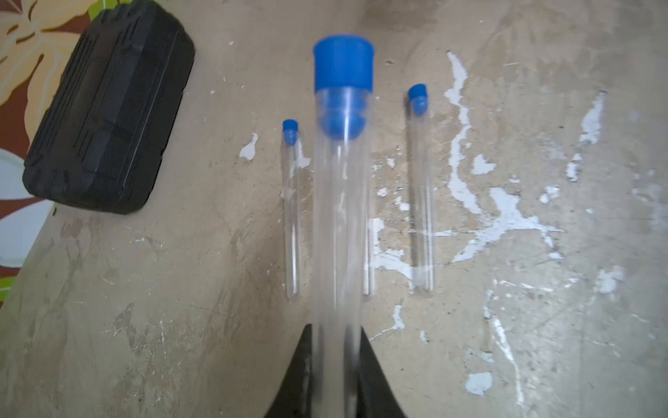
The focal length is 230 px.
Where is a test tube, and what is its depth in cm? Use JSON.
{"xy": [418, 122], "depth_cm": 20.8}
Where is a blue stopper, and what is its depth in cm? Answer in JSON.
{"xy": [418, 98], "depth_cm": 19.9}
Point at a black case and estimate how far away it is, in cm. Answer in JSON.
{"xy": [94, 160], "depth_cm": 23.9}
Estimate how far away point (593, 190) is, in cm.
15.8
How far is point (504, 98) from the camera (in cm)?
19.0
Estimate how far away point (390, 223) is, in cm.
19.4
